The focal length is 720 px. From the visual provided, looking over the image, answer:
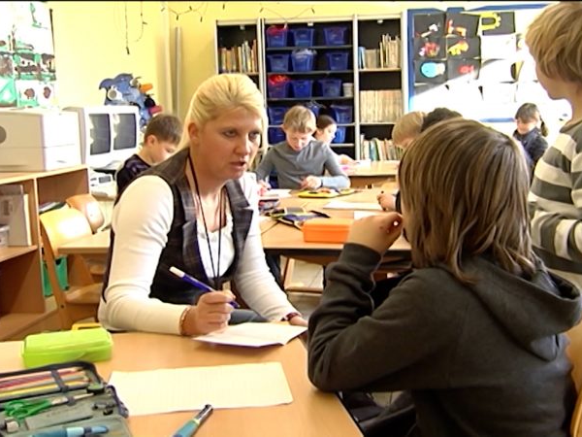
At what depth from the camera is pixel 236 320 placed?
1.67 m

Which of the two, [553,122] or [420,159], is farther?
[553,122]

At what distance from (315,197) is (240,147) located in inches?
77.8

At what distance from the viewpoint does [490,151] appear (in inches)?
41.4

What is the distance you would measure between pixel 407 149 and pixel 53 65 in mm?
4113

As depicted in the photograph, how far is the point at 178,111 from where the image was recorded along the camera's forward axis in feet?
23.7

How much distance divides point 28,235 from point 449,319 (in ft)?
10.1

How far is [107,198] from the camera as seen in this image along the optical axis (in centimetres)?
467

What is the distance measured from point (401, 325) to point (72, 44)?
4.56 meters

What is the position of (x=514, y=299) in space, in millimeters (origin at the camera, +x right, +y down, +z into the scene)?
(322, 117, 1019)

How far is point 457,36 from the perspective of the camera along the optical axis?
6787 millimetres

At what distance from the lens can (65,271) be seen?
156 inches

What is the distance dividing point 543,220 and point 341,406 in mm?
742

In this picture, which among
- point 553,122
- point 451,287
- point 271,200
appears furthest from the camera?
point 553,122

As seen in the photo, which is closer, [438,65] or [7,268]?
[7,268]

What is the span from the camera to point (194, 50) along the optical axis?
7.24 metres

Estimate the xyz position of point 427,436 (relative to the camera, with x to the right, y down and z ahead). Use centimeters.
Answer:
(21, 34, 111)

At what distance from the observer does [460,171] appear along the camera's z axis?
3.44 ft

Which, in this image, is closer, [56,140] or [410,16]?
[56,140]

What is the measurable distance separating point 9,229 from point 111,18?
265 cm

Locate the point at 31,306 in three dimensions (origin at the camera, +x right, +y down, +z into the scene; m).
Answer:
(-1.34, 0.45, 3.76)

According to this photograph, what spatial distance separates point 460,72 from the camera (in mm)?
6817

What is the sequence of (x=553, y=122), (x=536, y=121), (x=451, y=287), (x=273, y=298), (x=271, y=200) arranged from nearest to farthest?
1. (x=451, y=287)
2. (x=273, y=298)
3. (x=271, y=200)
4. (x=536, y=121)
5. (x=553, y=122)
